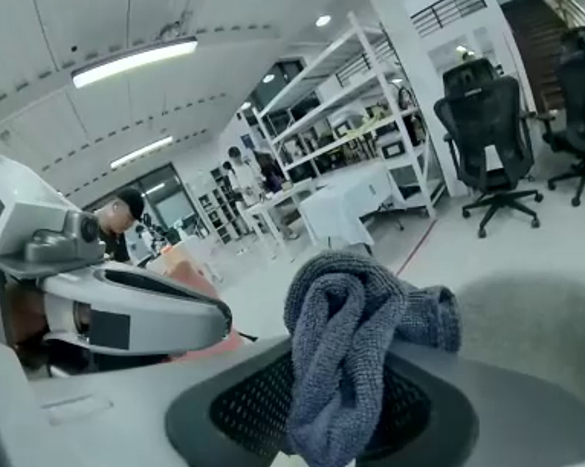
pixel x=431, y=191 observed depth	2110 mm
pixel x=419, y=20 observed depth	5059 mm
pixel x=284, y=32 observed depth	2654 mm
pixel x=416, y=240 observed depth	1795 mm
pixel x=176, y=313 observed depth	115 mm
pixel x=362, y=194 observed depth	1721 mm
